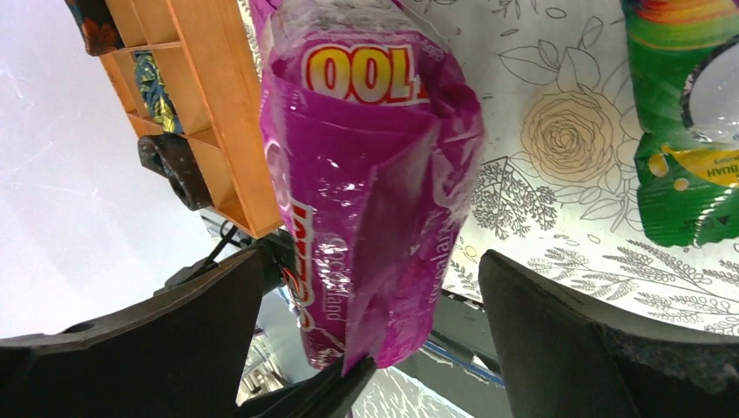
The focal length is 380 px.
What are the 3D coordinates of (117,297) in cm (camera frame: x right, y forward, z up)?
(-43.3, 63.1, -14.2)

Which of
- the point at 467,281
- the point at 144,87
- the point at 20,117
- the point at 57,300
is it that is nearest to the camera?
the point at 467,281

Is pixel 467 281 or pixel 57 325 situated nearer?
pixel 467 281

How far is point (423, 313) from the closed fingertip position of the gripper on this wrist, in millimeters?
35

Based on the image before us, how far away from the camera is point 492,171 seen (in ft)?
0.61

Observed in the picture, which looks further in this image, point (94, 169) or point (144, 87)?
point (94, 169)

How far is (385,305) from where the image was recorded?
5.57 inches

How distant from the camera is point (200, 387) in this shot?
96 mm

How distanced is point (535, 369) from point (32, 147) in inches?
27.36

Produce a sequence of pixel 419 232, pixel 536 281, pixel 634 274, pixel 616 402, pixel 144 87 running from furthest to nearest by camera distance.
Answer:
pixel 144 87, pixel 634 274, pixel 419 232, pixel 536 281, pixel 616 402

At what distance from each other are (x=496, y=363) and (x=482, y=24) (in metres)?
0.21

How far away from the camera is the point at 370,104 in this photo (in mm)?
99

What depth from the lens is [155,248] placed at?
0.66 metres

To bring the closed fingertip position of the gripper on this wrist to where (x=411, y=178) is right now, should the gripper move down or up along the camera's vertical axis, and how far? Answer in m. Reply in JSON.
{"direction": "up", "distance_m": 0.028}

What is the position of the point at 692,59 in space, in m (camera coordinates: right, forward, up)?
(0.079, 0.093, 0.038)

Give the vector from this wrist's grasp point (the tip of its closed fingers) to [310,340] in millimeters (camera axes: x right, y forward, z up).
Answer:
(-24, 1, -33)

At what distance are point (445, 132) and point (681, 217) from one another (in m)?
0.08

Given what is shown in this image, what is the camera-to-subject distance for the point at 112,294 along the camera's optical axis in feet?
2.06

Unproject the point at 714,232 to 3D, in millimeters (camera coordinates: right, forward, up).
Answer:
(100, 109, -6)

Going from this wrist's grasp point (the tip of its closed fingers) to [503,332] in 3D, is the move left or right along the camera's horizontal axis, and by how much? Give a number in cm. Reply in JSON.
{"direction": "right", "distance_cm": 4.3}

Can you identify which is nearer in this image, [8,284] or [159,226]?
[8,284]

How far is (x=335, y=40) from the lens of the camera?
10.1 centimetres

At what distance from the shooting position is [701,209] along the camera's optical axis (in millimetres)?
109

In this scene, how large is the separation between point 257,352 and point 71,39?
693 mm

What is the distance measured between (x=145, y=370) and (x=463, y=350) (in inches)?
9.35

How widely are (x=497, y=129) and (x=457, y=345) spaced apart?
169 millimetres

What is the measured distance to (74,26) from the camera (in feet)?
1.77
